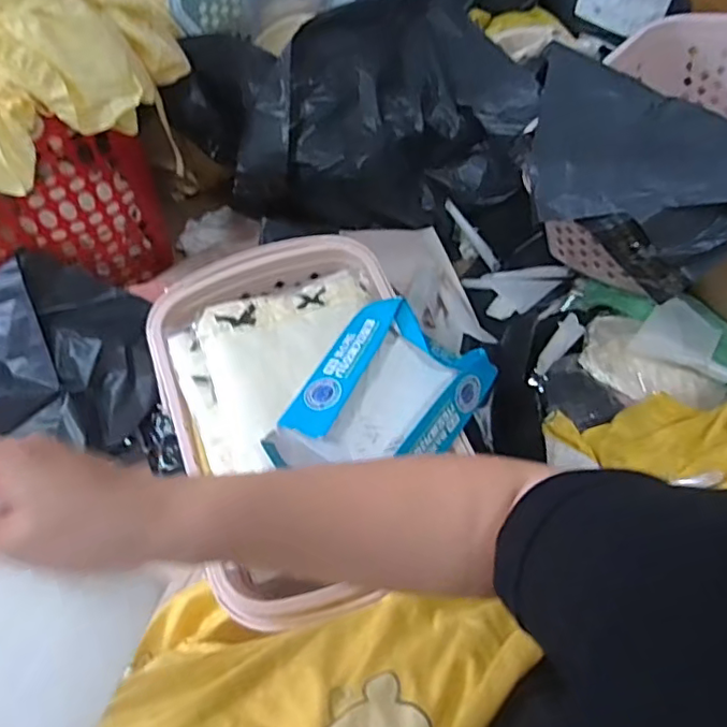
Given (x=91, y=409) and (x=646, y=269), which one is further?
(x=91, y=409)

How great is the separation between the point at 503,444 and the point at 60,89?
66.6 cm

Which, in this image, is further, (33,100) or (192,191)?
(192,191)

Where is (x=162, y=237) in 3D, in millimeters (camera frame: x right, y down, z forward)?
(-340, -214, 1042)

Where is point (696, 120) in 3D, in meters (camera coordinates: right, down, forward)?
(0.439, -0.320, 0.798)

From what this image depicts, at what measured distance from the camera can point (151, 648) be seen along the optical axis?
0.742 meters

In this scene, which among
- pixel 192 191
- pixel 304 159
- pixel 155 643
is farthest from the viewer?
pixel 192 191

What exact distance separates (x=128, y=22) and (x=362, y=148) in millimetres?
368

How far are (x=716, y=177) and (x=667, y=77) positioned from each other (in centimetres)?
42.5

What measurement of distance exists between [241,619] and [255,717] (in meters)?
0.203

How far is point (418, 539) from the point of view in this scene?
34.6cm

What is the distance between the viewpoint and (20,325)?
880mm

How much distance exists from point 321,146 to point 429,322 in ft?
1.037

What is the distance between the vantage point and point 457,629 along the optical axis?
463mm

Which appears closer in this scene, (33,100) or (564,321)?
(33,100)

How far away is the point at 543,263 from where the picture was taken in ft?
3.448

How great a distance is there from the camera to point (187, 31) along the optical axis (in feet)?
3.293

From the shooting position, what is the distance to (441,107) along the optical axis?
3.256 ft

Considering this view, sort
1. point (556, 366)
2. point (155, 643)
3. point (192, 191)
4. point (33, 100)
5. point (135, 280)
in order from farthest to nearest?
1. point (192, 191)
2. point (135, 280)
3. point (556, 366)
4. point (155, 643)
5. point (33, 100)

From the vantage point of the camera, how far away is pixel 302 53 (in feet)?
2.998

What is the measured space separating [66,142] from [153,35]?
0.568 feet

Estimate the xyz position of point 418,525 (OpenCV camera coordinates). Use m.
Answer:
(0.031, 0.091, 0.346)

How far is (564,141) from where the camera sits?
862mm
